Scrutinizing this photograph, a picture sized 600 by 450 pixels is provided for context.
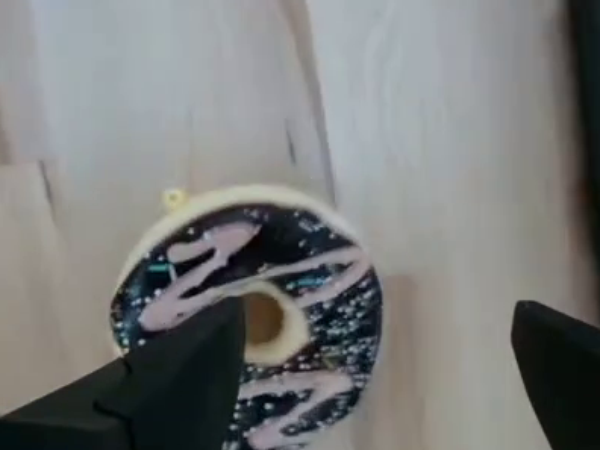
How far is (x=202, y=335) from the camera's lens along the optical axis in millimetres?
85

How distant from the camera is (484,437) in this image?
0.175 meters

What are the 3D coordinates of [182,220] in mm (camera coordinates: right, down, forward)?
(-32, -1, 137)

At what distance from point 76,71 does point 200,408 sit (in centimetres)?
12.4

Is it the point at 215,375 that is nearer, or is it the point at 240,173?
the point at 215,375

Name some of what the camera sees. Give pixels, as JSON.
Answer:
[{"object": "chocolate donut", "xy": [247, 325]}]

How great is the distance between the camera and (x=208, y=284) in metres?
0.135

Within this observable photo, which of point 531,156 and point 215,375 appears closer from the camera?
point 215,375

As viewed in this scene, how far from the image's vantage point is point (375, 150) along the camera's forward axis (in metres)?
0.169

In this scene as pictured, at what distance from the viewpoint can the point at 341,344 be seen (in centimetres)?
13.9

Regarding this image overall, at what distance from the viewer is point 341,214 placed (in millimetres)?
169

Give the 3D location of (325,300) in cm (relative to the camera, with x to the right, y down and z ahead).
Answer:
(0.7, 2.2, 13.9)

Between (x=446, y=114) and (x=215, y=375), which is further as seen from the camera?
(x=446, y=114)

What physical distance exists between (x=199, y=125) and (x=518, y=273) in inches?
4.89

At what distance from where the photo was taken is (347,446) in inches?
6.74

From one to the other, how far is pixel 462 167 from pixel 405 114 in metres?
0.028

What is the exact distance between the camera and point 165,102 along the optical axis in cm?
16.3

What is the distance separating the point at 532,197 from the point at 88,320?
159 millimetres
